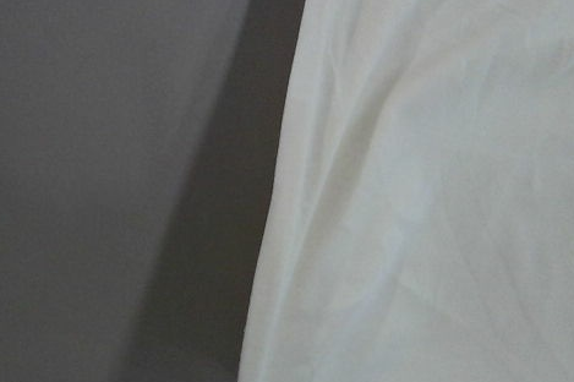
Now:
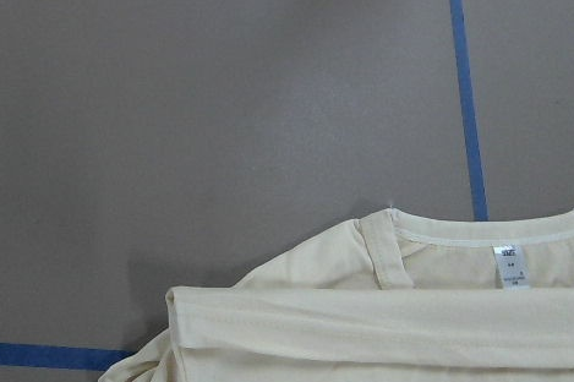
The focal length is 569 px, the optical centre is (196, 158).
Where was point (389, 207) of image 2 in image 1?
out of view
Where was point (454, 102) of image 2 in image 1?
out of view
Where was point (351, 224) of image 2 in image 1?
out of view
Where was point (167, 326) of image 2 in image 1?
out of view
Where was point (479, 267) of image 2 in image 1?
out of view
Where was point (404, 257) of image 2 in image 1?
out of view
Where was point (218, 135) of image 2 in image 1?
out of view
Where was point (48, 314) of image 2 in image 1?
out of view
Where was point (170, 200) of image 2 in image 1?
out of view
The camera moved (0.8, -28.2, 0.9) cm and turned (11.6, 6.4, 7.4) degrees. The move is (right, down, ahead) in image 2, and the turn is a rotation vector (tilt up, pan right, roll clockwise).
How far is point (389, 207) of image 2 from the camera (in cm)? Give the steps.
Match in image 1: out of view, so can't triangulate
Depth ≈ 33.9 cm
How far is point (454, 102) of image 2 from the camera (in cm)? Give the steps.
Match in image 1: out of view, so can't triangulate
Depth ≈ 37.4 cm
